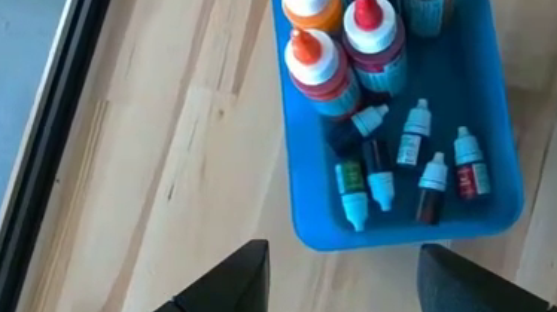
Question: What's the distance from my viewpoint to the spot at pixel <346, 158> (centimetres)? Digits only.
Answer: 33.1

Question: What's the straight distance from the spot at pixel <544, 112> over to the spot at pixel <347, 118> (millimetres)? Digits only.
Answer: 129

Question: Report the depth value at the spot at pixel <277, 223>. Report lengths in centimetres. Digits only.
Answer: 35.0

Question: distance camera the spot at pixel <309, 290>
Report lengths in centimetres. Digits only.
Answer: 33.5

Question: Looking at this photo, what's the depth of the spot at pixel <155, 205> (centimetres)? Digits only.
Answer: 38.1

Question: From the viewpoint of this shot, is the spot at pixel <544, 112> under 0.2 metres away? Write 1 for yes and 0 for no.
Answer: 0

